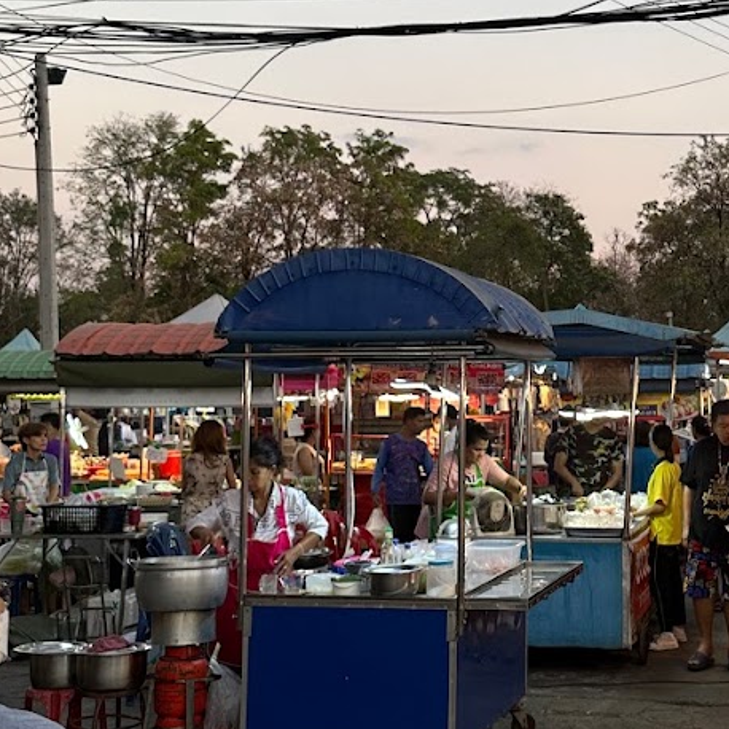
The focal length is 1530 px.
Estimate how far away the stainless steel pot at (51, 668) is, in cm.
788.7
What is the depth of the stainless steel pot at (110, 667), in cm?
788.7
